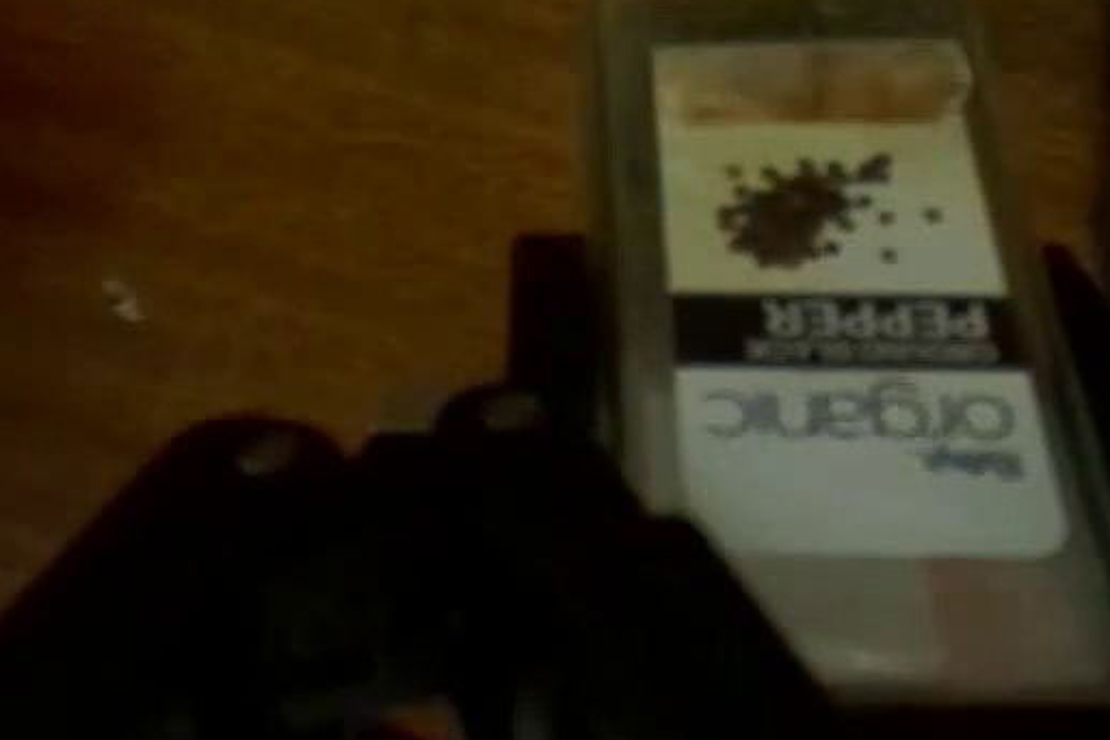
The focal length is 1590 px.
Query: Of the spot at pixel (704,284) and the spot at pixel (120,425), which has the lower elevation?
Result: spot at pixel (120,425)
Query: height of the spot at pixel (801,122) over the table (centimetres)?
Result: 7.9
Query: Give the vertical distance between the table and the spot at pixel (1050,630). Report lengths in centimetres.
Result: 12.3
